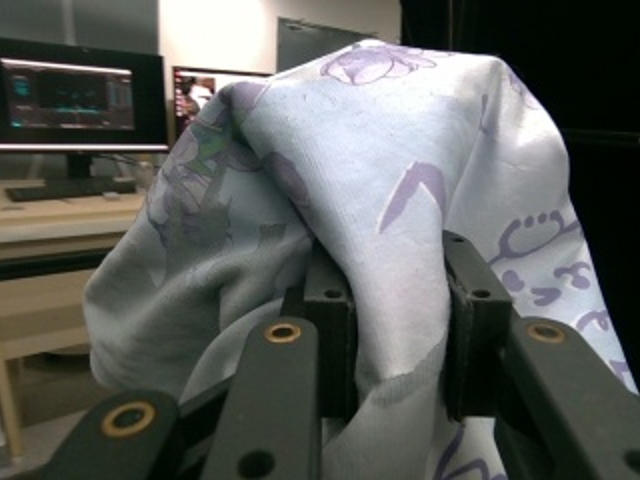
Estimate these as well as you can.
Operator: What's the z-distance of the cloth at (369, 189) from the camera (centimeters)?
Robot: 9.1 cm.
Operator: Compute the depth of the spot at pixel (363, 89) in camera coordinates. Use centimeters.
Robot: 11.0 cm.
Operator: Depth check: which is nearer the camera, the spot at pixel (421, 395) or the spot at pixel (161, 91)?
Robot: The spot at pixel (421, 395).
